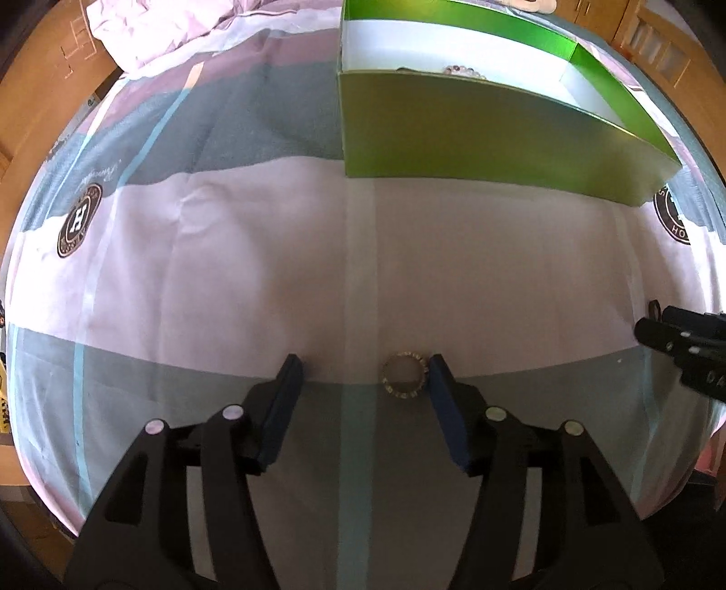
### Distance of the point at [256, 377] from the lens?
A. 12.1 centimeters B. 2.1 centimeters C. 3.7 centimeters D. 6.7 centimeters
A

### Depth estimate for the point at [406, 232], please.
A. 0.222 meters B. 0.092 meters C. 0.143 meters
C

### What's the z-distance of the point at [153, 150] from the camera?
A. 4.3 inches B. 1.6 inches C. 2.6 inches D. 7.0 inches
D

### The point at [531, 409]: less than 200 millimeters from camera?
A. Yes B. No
A

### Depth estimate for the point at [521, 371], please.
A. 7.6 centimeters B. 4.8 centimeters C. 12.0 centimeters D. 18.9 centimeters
C

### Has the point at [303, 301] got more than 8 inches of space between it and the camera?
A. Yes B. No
B

